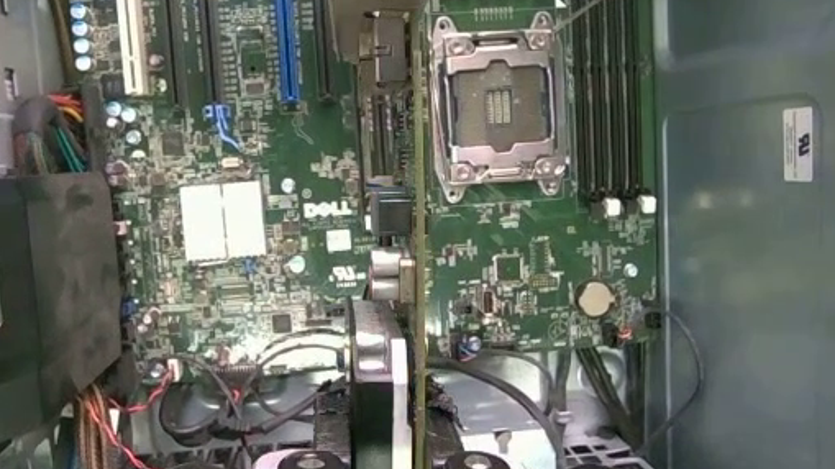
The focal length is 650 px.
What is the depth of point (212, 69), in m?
0.351
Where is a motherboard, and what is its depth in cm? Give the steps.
Pixel: (245, 166)
Edges: (103, 100), (650, 76)
Size in the image = √((650 - 103)² + (100 - 76)²) = 548 px
True size ≈ 30.5 cm
Distance from the camera = focal length × true size / size in the image = 650 × 30.5 / 548 = 36.2 cm
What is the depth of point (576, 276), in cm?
37.6
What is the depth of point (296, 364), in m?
0.372
